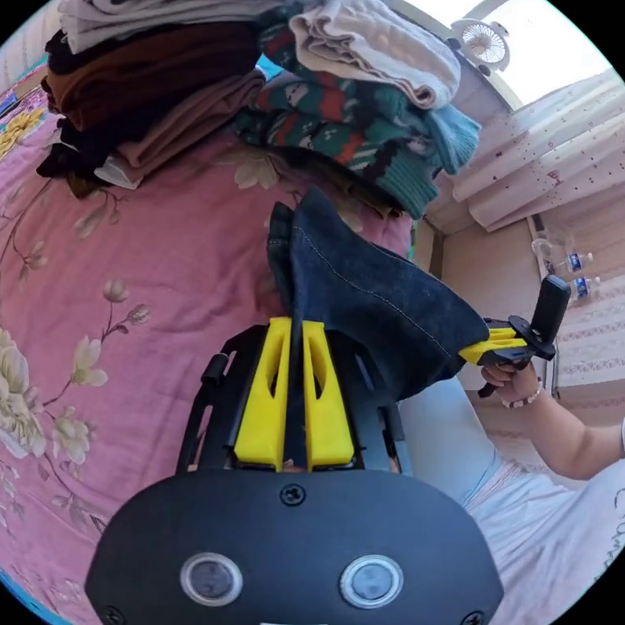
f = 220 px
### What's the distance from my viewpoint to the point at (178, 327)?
The depth is 7.7 in.

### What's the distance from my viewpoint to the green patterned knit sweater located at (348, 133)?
The depth is 8.3 in.

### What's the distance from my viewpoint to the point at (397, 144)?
The depth is 8.6 in.

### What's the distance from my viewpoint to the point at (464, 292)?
The depth is 44.3 in.

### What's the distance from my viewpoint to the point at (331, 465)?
The depth is 2.3 in.

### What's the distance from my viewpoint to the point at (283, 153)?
The depth is 11.1 in.

